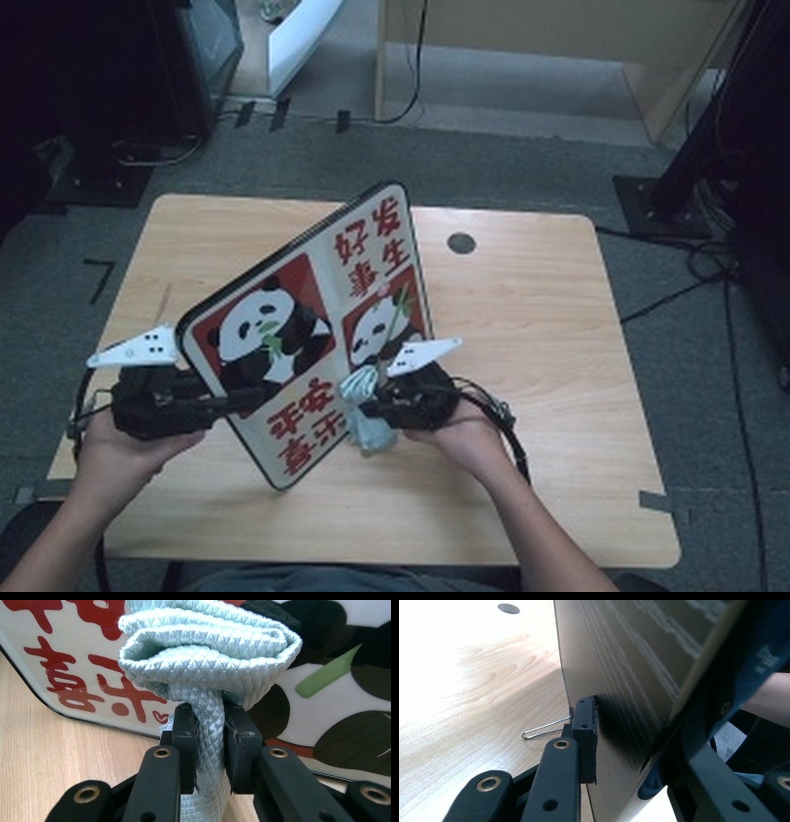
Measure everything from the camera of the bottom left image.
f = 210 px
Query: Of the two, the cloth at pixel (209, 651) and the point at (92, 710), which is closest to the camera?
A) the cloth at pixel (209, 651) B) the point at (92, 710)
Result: A
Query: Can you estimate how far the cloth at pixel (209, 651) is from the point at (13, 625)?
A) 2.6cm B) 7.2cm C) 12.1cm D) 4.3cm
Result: C
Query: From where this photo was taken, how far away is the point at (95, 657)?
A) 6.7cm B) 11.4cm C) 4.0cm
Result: B
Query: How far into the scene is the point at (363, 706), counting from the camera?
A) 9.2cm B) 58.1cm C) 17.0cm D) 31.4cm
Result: A
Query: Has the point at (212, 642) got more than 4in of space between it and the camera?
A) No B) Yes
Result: A
